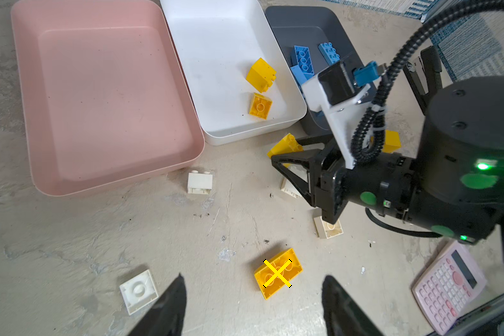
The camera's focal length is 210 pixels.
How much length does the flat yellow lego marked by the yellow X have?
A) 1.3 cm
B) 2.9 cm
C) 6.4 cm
C
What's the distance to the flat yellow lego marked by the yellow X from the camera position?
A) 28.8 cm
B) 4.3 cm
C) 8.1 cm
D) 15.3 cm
A
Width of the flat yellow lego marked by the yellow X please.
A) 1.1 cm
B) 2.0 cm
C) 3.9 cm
C
